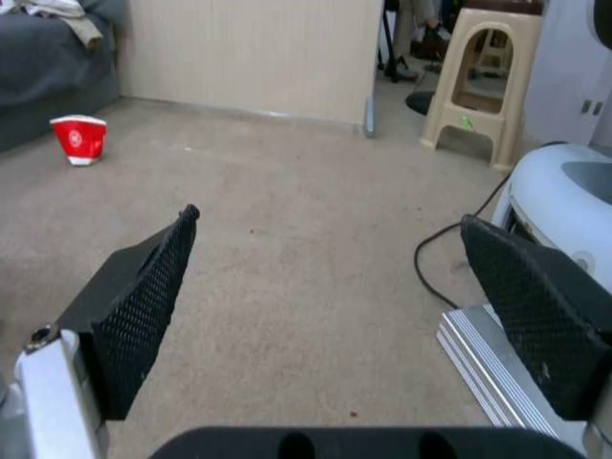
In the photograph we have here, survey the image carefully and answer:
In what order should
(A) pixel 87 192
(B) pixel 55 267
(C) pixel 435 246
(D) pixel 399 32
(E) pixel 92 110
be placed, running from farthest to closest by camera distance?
(D) pixel 399 32
(E) pixel 92 110
(A) pixel 87 192
(C) pixel 435 246
(B) pixel 55 267

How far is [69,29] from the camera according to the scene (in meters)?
1.109

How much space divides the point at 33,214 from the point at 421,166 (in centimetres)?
117.0

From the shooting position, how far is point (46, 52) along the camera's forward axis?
102.8 centimetres

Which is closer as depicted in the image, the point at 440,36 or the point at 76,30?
the point at 76,30

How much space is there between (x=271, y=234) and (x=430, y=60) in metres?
3.061

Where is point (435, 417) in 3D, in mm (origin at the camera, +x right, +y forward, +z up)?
(188, 450, -203)

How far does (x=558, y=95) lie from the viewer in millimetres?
1466

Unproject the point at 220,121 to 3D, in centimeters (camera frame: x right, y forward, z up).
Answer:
(-37.1, 134.7, 35.7)

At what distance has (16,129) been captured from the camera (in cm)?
99.5

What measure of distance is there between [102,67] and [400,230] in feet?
4.191

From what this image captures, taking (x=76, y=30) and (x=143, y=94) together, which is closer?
(x=76, y=30)

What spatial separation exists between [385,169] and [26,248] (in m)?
1.006

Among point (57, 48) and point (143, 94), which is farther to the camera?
point (143, 94)

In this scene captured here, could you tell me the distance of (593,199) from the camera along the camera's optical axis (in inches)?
18.36

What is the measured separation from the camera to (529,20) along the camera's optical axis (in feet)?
3.246

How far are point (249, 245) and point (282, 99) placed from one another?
0.854m

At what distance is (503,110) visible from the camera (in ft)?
3.683

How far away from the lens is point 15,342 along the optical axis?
19.65 inches

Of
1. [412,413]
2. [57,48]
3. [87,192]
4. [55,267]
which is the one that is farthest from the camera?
[57,48]

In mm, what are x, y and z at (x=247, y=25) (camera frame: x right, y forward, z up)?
(-254, 1331, 664)

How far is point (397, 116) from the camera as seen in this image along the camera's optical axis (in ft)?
5.298

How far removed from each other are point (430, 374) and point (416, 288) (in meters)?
0.177
